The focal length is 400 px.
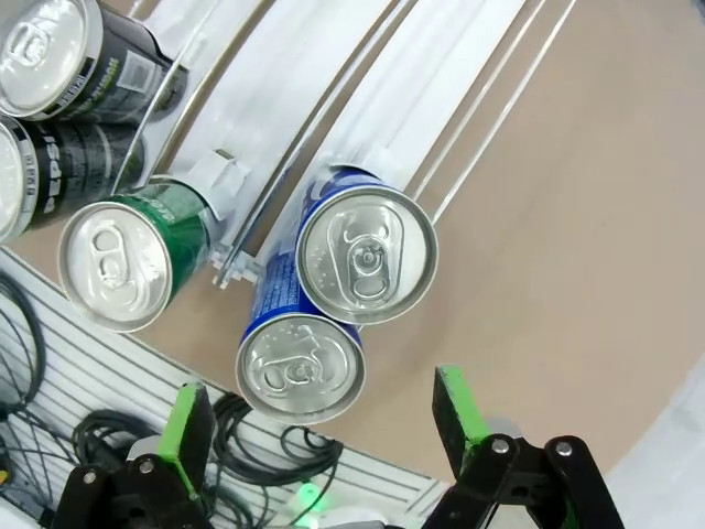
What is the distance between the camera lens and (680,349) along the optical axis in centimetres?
37.3

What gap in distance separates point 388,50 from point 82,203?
8.19 inches

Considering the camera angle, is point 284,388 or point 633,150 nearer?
point 284,388

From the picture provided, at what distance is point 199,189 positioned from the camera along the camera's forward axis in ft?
0.642

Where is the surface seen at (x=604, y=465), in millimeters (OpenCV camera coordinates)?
(337, 257, 418)

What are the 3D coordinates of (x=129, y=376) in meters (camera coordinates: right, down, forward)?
(-0.290, 0.133, 0.452)

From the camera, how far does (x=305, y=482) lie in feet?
1.722

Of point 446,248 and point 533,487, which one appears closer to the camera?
point 533,487

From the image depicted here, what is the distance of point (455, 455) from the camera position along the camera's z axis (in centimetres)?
10.8

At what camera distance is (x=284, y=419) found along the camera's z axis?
0.509 ft

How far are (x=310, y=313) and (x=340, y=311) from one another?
11 mm

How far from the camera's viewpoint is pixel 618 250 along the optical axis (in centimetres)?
31.4

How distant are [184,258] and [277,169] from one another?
12.6cm

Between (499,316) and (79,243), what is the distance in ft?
0.981

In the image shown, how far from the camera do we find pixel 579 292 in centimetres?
32.2

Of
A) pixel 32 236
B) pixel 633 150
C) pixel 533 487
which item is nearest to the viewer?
pixel 533 487

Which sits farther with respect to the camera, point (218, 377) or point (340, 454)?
point (340, 454)

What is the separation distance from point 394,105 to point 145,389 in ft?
1.478

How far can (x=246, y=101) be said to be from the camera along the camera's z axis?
23.7 cm

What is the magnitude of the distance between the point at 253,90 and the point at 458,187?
158 mm

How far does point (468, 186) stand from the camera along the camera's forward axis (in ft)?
0.917

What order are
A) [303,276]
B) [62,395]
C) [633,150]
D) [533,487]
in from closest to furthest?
[533,487]
[303,276]
[633,150]
[62,395]

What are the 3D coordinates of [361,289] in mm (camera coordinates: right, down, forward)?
(3, 5, 142)
